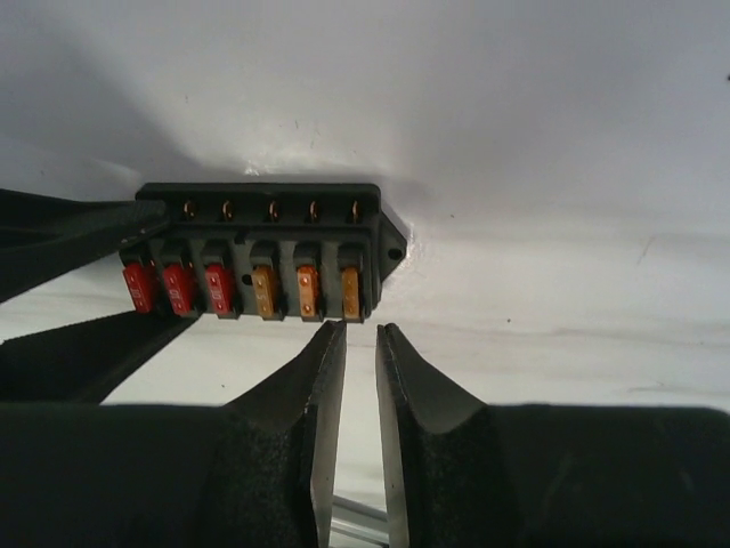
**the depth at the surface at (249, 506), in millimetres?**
40 mm

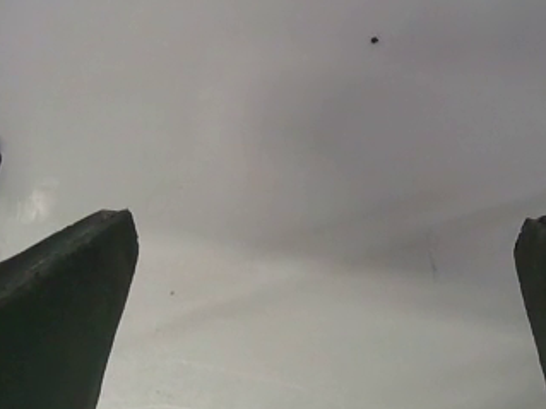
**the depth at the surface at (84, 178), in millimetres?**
212 mm

